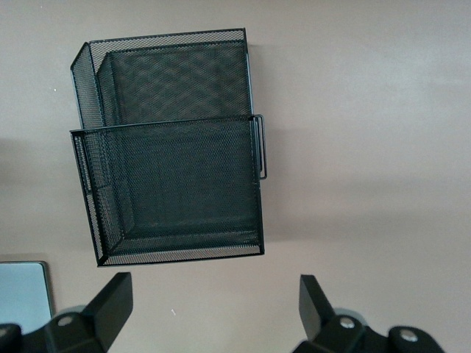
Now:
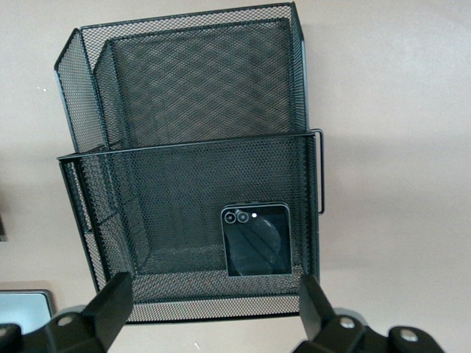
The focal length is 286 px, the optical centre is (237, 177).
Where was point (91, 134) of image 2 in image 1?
[93, 119]
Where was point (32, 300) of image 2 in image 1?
[30, 270]
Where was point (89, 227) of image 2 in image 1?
[89, 189]
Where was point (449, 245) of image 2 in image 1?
[378, 219]
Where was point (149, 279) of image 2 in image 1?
[133, 241]
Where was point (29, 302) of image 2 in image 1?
[27, 272]
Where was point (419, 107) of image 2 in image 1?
[347, 107]
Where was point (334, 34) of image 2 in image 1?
[280, 52]
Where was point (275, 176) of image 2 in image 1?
[238, 161]
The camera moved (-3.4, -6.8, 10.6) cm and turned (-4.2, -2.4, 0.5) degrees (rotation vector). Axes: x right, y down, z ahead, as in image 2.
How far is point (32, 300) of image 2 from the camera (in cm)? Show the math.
In image 1: (30, 270)
Lens distortion: small
Without the rotation = (30, 270) rotated by (4.2, 2.4, -0.5) degrees = (52, 247)
Shift in y = 247 - 300 = -53 px
Pixels from centre = 247 - 177 = 70 px
Depth = (focal length * move down - pixels from centre * move ahead) / shift = (286 * (-6.8) - 70 * 10.6) / (-53) = (-1944.8 - 742) / (-53) = -2686.8 / (-53) = 50.7 cm
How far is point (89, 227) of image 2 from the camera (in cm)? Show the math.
In image 1: (89, 189)
Lens distortion: small
Without the rotation = (89, 189) rotated by (4.2, 2.4, -0.5) degrees = (104, 169)
Shift in y = 169 - 227 = -58 px
Pixels from centre = 169 - 177 = -8 px
Depth = (focal length * move down - pixels from centre * move ahead) / shift = (286 * (-6.8) - (-8) * 10.6) / (-58) = (-1944.8 - (-84.8)) / (-58) = -1860 / (-58) = 32.1 cm
